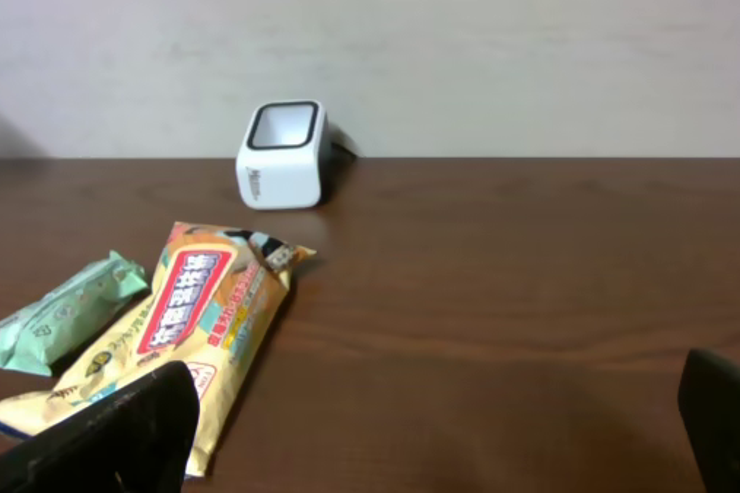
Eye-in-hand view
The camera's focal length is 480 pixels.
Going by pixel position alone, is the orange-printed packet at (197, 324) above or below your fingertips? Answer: above
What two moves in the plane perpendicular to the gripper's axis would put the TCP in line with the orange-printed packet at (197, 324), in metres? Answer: left 0.15 metres, down 0.11 metres
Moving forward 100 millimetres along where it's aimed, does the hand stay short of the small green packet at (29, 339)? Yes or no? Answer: yes
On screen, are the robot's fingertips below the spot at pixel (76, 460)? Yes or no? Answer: no
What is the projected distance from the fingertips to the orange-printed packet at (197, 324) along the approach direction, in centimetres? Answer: approx. 18 centimetres
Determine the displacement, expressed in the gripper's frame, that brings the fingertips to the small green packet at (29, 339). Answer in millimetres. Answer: left 269 millimetres, down 127 millimetres, forward 182 millimetres
